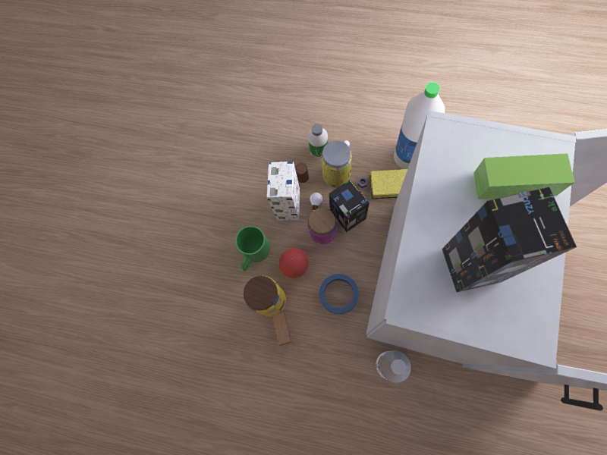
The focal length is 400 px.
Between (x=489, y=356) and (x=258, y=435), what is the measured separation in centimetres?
59.9

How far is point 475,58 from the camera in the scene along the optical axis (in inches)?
49.03

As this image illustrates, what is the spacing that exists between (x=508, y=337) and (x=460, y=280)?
0.108 metres

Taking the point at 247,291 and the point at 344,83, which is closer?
the point at 247,291

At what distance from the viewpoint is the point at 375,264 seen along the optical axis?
1.073 m

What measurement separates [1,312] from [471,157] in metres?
1.265

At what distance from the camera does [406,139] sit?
40.08 inches

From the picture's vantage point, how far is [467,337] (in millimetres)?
574

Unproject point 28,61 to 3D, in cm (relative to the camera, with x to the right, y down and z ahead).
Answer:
(-96.0, -58.1, 139.8)

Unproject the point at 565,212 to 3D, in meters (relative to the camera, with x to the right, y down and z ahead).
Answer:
(0.405, -0.023, 0.618)

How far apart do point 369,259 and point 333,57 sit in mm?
676

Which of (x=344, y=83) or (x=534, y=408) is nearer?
(x=534, y=408)

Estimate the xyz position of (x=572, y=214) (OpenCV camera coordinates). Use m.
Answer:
(0.718, -0.035, 1.069)

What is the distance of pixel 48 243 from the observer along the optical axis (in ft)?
3.852

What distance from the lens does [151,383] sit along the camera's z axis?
40.46 inches

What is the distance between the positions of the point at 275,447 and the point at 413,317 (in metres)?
0.585

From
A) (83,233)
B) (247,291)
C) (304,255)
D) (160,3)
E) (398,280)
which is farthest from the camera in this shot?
(160,3)

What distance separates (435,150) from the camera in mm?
669

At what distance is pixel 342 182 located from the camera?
1.119m

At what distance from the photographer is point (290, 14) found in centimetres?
136.1

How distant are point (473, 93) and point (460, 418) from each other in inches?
35.66

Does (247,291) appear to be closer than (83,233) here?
Yes

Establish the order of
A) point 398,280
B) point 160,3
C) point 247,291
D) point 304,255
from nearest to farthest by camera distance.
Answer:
point 398,280
point 247,291
point 304,255
point 160,3
